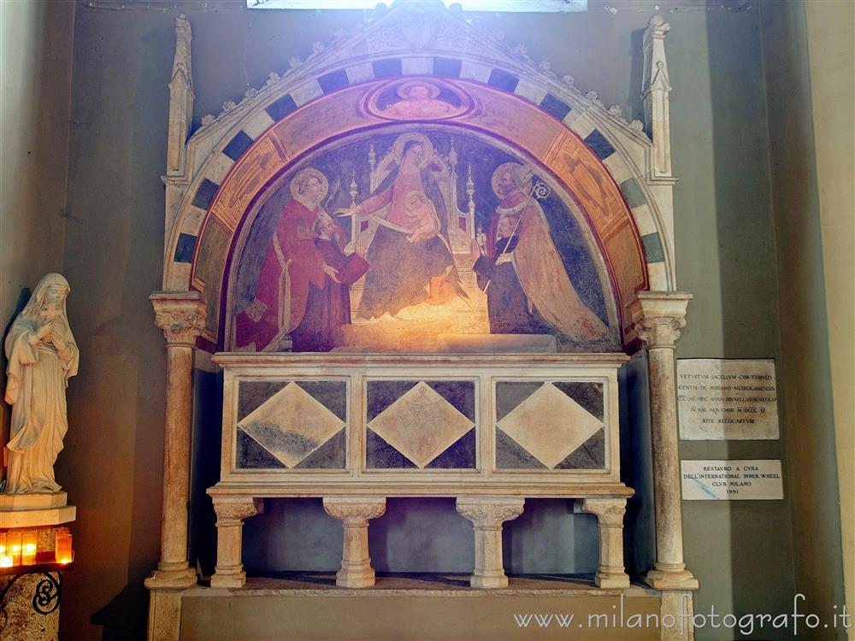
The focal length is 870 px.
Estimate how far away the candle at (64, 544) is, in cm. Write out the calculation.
Endpoints: (64, 527), (64, 566)
True size ≈ 23.5 cm
Size in pixels = 566 - 527 = 39 px
Distance from the camera = focal length * true size / size in pixels = 870 * 23.5 / 39 = 524.2 cm
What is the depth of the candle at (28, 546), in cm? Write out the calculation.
Endpoints: (30, 531), (28, 565)
True size ≈ 20.4 cm
Size in pixels = sqrt((30 - 28)^2 + (565 - 531)^2) = 34 px
Distance from the camera = focal length * true size / size in pixels = 870 * 20.4 / 34 = 522.0 cm
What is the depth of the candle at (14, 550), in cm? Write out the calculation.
Endpoints: (13, 530), (15, 565)
True size ≈ 20.4 cm
Size in pixels = sqrt((15 - 13)^2 + (565 - 530)^2) = 35 px
Distance from the camera = focal length * true size / size in pixels = 870 * 20.4 / 35 = 507.1 cm
